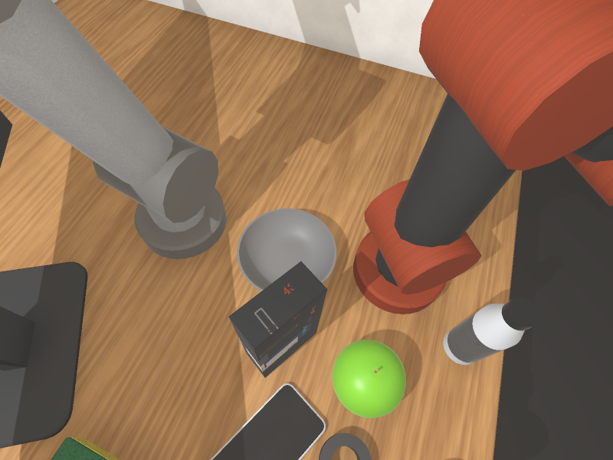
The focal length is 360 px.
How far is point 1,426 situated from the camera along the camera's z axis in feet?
1.342

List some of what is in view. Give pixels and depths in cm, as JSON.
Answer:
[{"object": "box", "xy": [280, 318], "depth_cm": 32.8}, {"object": "bottle", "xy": [490, 330], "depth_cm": 38.1}, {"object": "bowl", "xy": [285, 246], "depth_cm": 54.4}]

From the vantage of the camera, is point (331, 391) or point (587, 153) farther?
point (331, 391)

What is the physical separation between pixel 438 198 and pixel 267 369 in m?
0.269

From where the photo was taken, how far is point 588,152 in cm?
30.0

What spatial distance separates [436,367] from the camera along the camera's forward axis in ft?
1.542

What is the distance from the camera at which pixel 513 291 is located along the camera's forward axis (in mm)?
1191

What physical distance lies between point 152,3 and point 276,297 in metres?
0.851

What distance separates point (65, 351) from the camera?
45.2 centimetres

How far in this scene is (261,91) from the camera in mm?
717

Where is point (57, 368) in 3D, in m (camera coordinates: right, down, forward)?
(-0.302, 0.167, 0.442)

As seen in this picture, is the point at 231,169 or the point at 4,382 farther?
the point at 231,169

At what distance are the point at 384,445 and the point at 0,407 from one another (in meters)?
0.444

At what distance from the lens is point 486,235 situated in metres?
0.572

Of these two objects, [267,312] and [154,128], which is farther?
[154,128]

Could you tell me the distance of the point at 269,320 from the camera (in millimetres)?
326

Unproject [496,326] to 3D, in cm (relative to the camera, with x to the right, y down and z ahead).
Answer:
(19.5, 10.0, 37.5)

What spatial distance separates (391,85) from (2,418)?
2.608 ft
